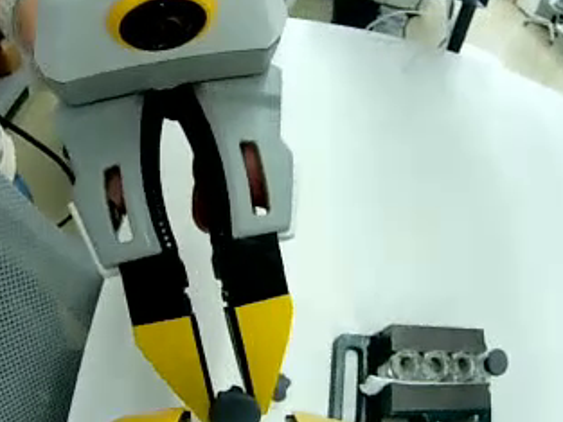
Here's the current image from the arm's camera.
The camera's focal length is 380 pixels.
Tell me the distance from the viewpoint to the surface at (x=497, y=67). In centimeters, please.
approx. 59.8 cm
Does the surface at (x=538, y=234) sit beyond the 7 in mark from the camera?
yes
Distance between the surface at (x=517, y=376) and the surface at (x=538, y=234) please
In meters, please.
approx. 0.175 m
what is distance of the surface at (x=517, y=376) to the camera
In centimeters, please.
approx. 26.5 cm
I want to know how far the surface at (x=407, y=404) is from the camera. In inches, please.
approx. 8.2 in
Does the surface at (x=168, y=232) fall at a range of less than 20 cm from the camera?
yes
